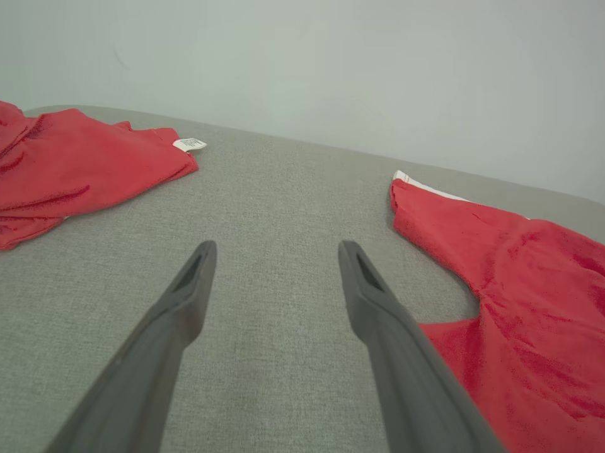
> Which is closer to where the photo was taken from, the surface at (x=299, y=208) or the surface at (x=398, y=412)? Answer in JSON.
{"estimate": "surface at (x=398, y=412)"}
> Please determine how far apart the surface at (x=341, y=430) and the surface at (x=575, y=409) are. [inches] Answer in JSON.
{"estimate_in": 7.1}
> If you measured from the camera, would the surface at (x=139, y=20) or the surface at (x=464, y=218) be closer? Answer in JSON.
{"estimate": "surface at (x=464, y=218)"}
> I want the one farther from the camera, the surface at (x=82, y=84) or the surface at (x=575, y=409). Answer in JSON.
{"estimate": "surface at (x=82, y=84)"}
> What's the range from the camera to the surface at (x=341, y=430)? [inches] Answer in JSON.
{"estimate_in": 7.5}
